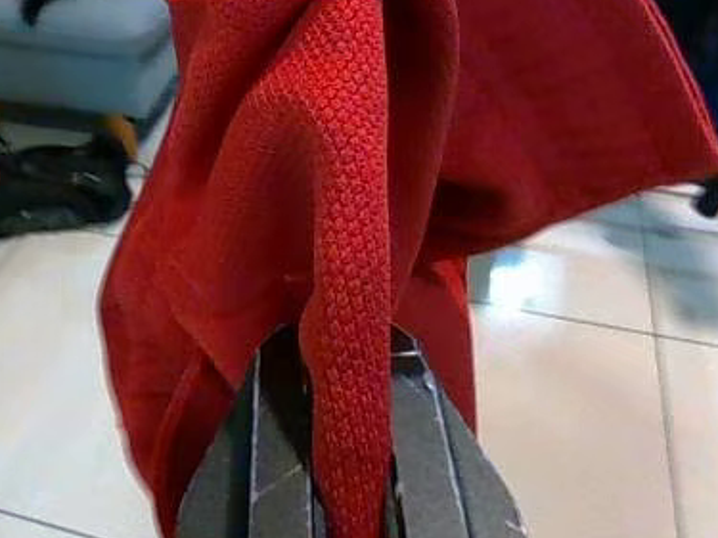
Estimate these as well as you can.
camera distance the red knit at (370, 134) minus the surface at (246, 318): -3 cm.
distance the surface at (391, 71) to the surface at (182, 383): 6 cm.
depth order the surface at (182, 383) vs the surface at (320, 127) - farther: The surface at (182, 383).
